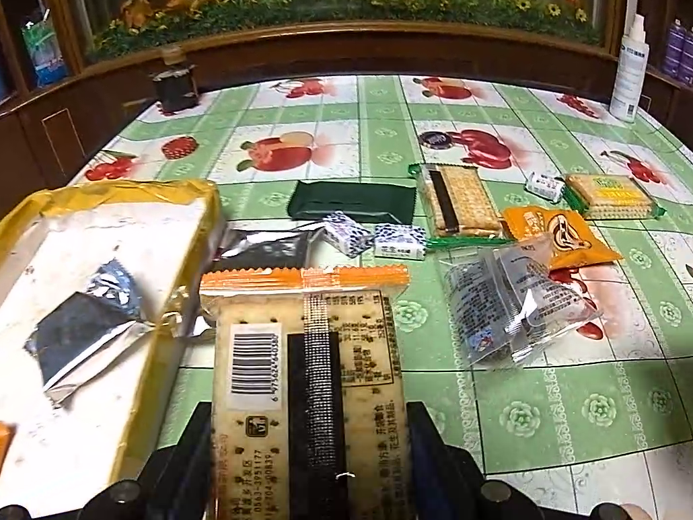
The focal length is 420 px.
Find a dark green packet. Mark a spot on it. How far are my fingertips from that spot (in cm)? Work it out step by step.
Where the fingertips would meet: at (309, 413), depth ≈ 13.1 cm
Dark green packet: at (365, 202), depth ≈ 30.4 cm
Forward = object depth − fingertip depth = 30.4 − 13.1 = 17.3 cm
Right of the fingertips ≈ 4.2 cm
Down from the fingertips ≈ -11.2 cm
Straight-line distance = √(forward² + right² + down²) = √(17.3² + 4.2² + (-11.2)²) = 21.0 cm
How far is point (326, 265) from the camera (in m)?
0.274
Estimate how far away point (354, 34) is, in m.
1.017
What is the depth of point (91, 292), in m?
0.239
